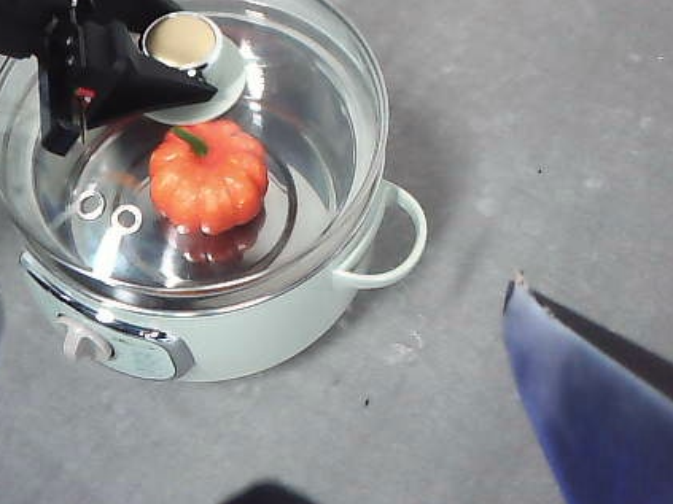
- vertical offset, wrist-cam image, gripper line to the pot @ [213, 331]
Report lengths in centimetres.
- Down by 15.8 centimeters
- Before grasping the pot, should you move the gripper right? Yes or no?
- No
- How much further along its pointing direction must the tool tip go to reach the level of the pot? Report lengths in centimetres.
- 21.9 centimeters
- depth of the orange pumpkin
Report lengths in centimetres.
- 45.8 centimeters
